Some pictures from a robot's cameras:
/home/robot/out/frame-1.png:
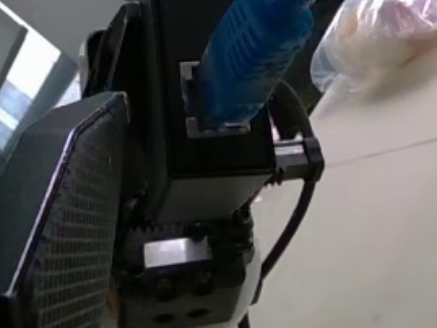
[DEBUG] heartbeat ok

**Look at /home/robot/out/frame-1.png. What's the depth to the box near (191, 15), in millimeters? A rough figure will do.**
132

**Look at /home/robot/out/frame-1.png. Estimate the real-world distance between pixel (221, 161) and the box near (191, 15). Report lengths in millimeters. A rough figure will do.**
31

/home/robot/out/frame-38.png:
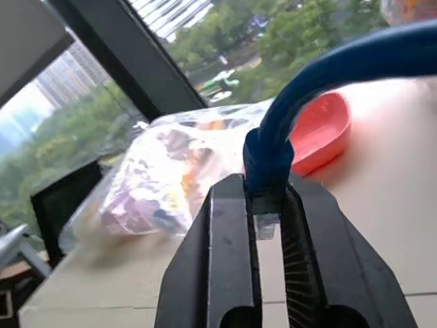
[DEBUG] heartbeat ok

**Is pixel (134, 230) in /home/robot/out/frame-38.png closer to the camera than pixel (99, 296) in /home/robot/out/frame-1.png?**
No

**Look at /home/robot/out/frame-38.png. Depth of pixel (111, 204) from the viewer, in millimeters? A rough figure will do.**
623

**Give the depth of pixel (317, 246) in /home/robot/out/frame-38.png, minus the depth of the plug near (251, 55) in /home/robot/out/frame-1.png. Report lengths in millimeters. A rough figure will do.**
-27

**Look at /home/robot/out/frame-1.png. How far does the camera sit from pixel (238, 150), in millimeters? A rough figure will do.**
128

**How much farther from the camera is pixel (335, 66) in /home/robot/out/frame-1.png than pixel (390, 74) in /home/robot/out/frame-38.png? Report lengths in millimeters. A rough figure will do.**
661

